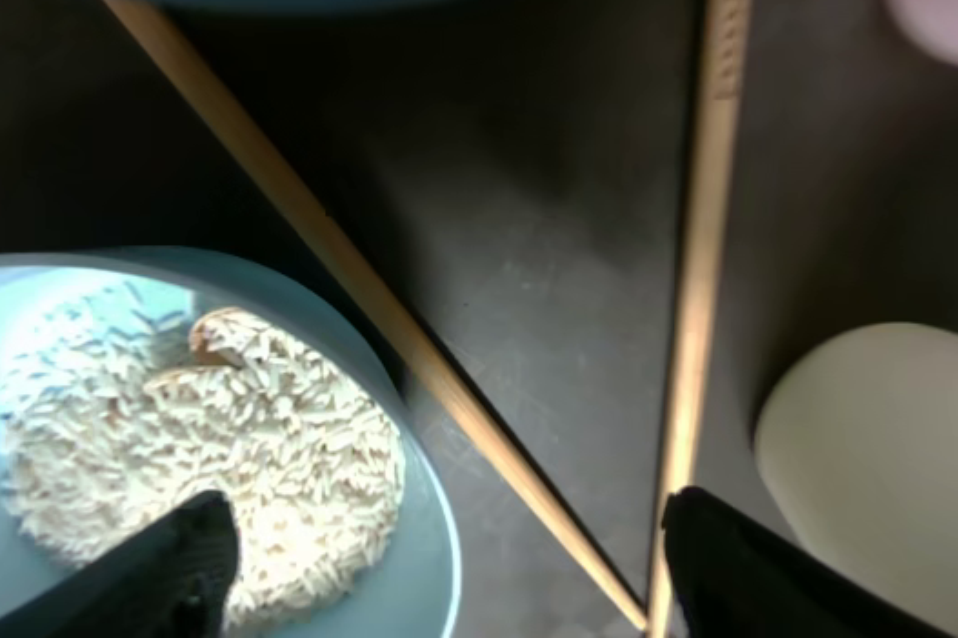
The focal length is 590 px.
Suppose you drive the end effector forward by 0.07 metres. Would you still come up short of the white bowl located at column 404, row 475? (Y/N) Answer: N
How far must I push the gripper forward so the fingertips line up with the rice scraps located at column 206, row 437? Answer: Around 42 millimetres to go.
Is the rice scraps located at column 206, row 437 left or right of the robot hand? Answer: Left!
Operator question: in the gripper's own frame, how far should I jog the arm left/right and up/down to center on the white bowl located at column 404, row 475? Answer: It's 10 millimetres to the left and 29 millimetres down.
